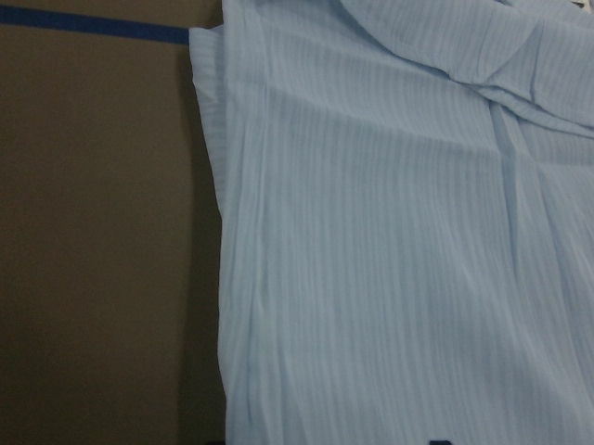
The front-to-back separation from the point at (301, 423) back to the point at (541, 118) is 8.8 centimetres.
